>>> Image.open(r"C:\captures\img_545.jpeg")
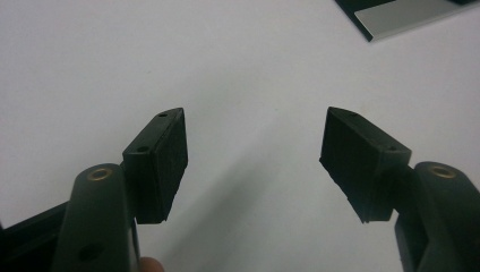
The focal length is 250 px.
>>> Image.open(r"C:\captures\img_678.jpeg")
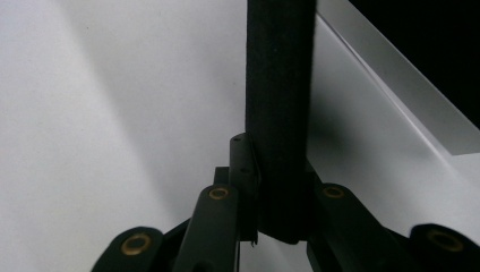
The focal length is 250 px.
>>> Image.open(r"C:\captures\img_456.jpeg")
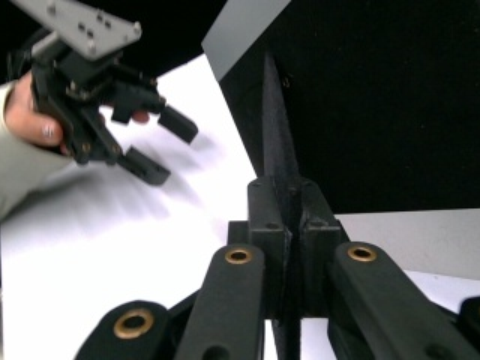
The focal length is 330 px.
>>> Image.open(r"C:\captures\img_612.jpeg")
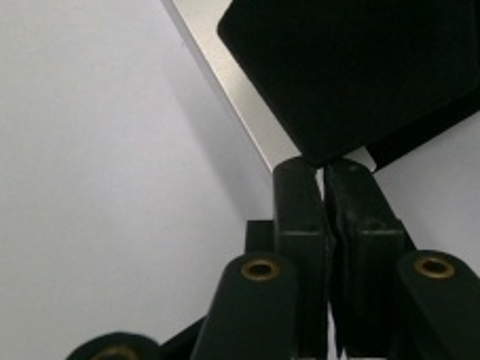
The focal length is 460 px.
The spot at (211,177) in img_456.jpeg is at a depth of 31.9 cm.
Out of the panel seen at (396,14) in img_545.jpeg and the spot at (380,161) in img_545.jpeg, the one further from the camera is the panel seen at (396,14) in img_545.jpeg.
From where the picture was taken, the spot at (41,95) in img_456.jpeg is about 25.6 cm away.
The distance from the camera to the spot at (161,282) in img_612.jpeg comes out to 14.8 cm.
